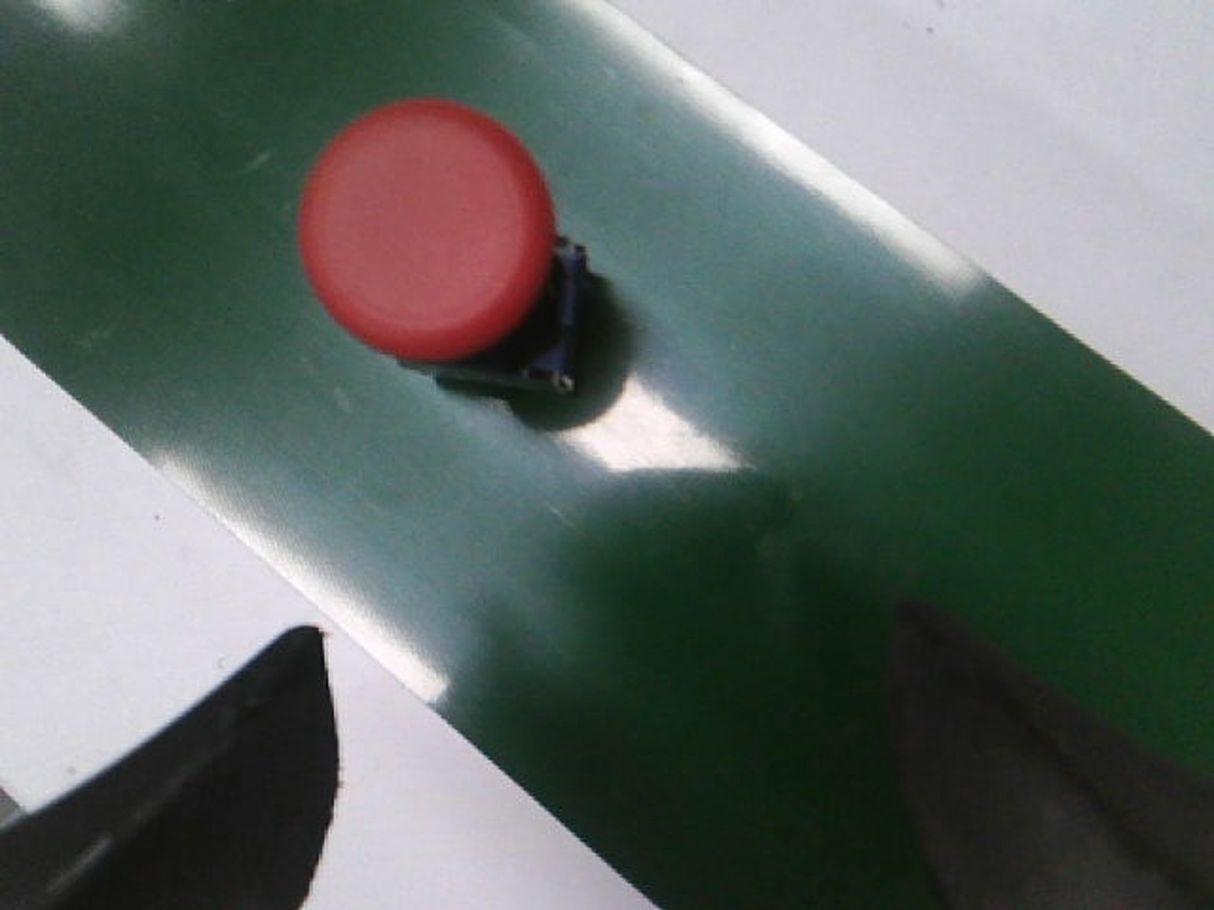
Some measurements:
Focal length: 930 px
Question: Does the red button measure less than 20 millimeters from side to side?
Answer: Nope

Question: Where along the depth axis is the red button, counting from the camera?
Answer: In this image, the depth of the red button is roughly 110 millimeters.

